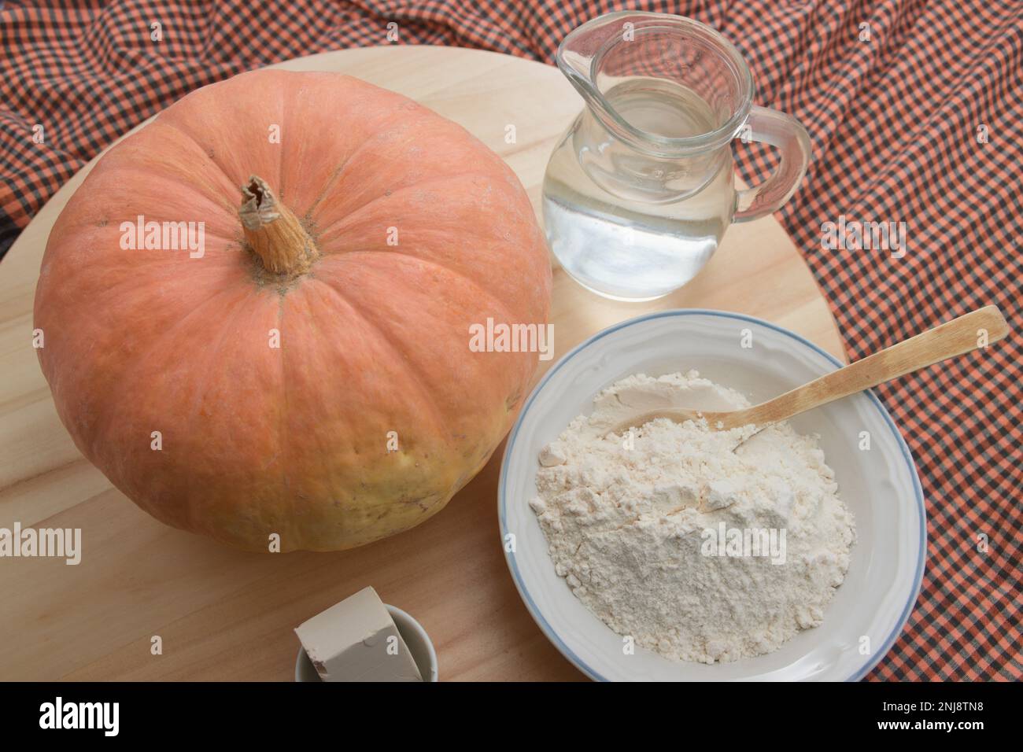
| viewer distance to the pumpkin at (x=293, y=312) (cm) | 56.2 |
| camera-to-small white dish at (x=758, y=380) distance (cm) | 67.8 |
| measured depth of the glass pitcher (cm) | 60.8 |
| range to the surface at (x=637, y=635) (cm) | 62.0 |
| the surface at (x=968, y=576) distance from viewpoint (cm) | 81.3 |
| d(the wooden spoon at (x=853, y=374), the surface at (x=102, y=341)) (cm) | 36.8 |
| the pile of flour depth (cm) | 60.8 |
